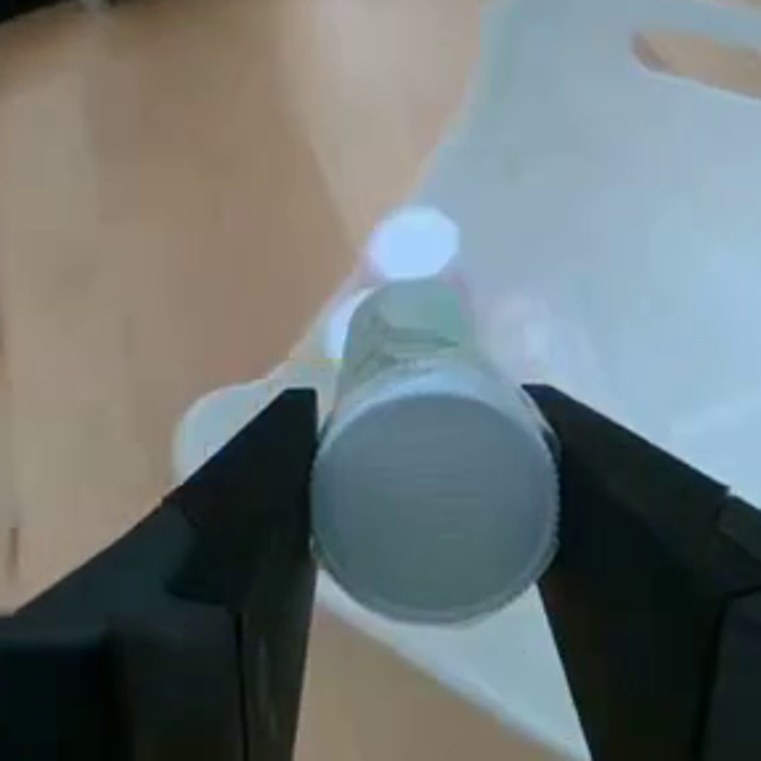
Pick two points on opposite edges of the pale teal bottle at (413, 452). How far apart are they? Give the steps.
Real size ≈ 2.3 cm
Endpoints: (319, 452), (552, 452)
Apparent size = 552 − 319 = 233 px
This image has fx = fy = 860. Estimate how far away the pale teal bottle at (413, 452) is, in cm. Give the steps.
Depth = focal length × real size / apparent size = 860 × 2.3 / 233 = 8.5 cm
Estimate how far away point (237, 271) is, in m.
0.336
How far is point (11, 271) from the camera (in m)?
0.361
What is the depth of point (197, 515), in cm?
7.0
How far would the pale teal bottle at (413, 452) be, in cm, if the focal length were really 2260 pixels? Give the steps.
Depth = focal length × real size / apparent size = 2260 × 2.3 / 233 = 22.3 cm
